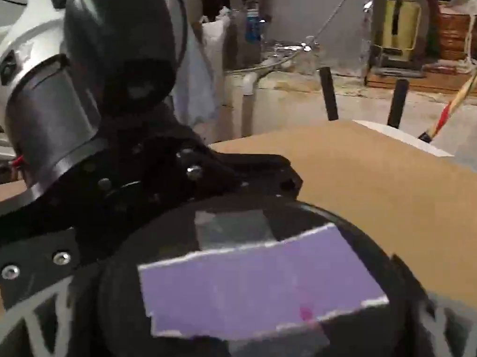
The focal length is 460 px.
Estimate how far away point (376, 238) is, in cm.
25.9
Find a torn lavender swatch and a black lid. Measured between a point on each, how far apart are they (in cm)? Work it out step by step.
Torn lavender swatch: at (262, 295), depth ≈ 9.9 cm
Black lid: at (250, 330), depth ≈ 9.0 cm
Difference in the image plane ≈ 0.5 cm
Depth difference = 9.9 - 9.0 = 0.9 cm
Straight-line distance = sqrt(difference in the image plane^2 + depth difference^2) = sqrt(0.5^2 + 0.9^2) = 1.0 cm
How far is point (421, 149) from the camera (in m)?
0.38
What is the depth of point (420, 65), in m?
1.36
